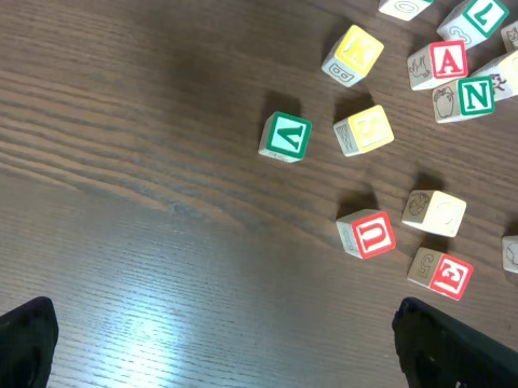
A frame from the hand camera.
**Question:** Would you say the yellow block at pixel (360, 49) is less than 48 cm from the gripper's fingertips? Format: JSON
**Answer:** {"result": true}

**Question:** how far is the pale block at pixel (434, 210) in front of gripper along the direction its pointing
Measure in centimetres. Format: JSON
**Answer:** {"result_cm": 17.0}

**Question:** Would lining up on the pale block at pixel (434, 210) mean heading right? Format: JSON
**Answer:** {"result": true}

